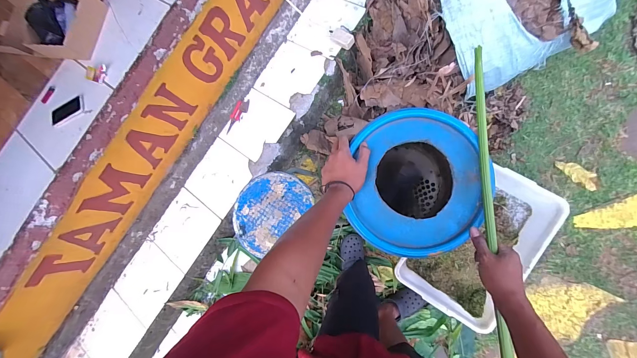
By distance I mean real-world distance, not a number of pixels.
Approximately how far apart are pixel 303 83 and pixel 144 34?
0.73m

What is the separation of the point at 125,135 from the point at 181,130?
267 mm

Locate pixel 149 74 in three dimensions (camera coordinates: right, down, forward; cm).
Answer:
(-68.3, -42.2, 112.3)

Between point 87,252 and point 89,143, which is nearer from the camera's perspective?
point 89,143

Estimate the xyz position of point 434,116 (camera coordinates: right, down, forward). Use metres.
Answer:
(0.245, -0.133, 0.588)

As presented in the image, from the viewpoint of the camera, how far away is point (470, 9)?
3.191 ft

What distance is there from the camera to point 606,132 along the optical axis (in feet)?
4.12

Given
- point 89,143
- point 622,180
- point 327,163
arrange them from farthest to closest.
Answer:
point 622,180, point 89,143, point 327,163

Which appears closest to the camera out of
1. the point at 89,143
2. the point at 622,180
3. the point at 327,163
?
the point at 327,163

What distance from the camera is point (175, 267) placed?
1369mm

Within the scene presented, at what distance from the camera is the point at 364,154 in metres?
0.58

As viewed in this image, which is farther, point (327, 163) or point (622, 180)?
point (622, 180)

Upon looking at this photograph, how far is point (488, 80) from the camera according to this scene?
113.1cm

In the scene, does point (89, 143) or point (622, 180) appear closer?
point (89, 143)

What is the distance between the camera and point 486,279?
1.580 ft

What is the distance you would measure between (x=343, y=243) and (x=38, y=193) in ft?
4.84

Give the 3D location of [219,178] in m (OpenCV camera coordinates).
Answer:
(-0.498, -0.001, 1.403)

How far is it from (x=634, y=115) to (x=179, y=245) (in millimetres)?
2213

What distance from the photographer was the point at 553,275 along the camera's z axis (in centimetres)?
124.3

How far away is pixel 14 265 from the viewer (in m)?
1.10

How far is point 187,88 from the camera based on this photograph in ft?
4.22

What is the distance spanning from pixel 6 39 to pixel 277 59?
1.57 meters

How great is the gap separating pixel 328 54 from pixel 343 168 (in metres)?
1.01
